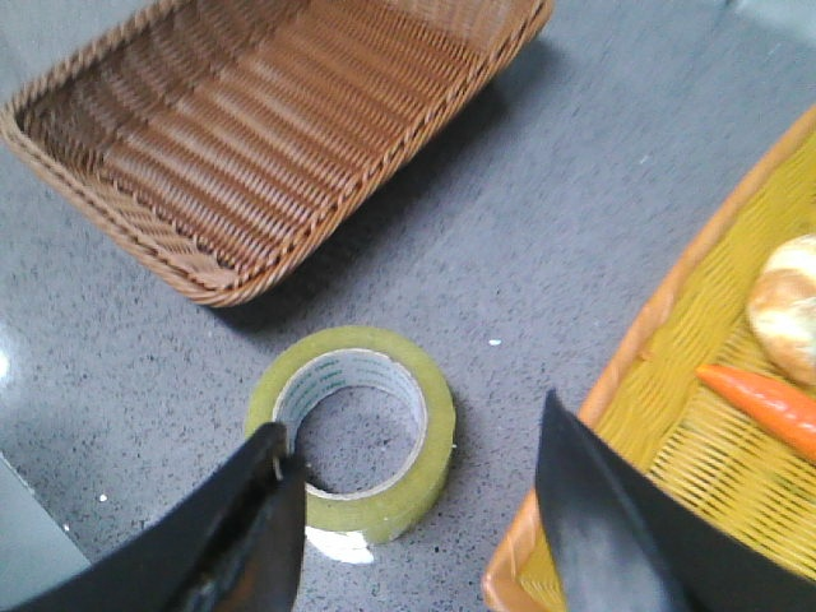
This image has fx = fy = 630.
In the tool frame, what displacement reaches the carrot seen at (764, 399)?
Shift 18.9 centimeters right, 10.3 centimeters down and 20.2 centimeters forward.
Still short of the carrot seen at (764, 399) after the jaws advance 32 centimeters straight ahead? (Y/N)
N.
